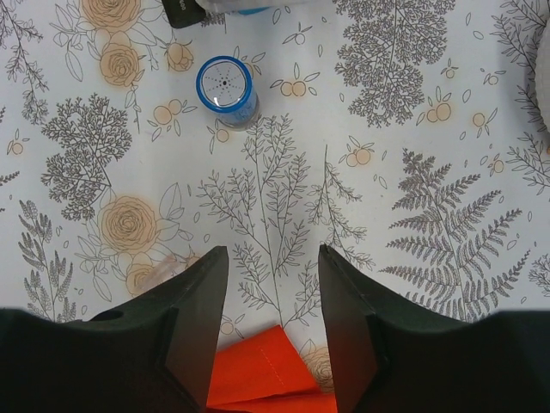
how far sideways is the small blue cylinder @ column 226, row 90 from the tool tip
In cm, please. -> 2.3 cm to the left
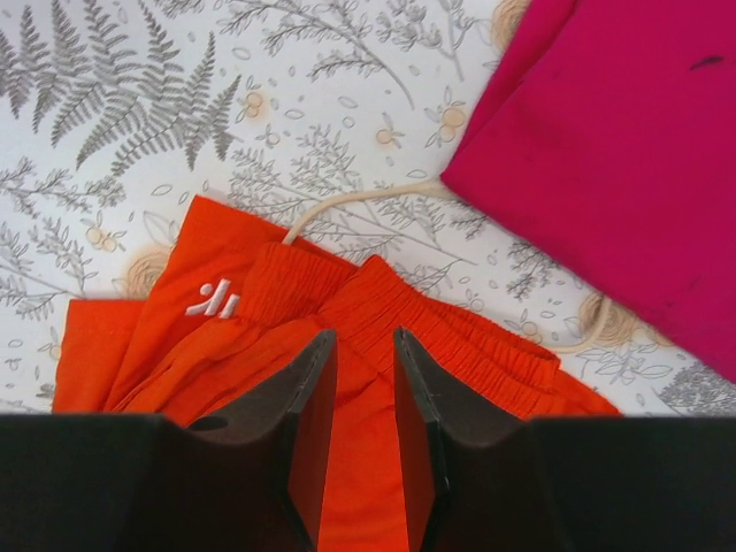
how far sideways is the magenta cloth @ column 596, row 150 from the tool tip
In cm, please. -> 12.6 cm to the right
